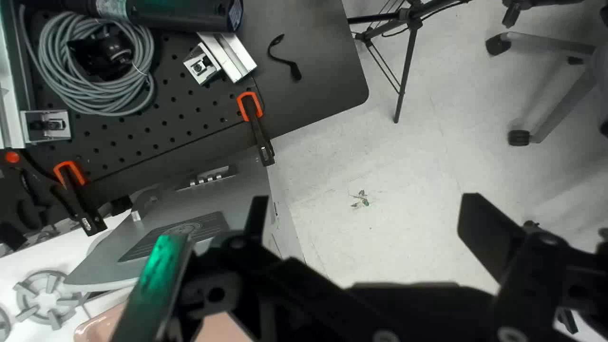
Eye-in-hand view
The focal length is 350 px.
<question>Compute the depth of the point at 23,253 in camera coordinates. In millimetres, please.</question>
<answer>The point at 23,253 sits about 763 millimetres away.</answer>
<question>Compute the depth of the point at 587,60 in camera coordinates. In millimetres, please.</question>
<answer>The point at 587,60 sits about 1135 millimetres away.</answer>
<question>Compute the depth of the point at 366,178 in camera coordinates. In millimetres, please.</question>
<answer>The point at 366,178 sits about 1294 millimetres away.</answer>
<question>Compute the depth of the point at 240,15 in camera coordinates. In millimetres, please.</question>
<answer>The point at 240,15 sits about 450 millimetres away.</answer>
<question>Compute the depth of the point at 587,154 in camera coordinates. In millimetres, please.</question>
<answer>The point at 587,154 sits about 1394 millimetres away.</answer>
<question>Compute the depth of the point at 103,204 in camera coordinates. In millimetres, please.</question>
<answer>The point at 103,204 sits about 511 millimetres away.</answer>
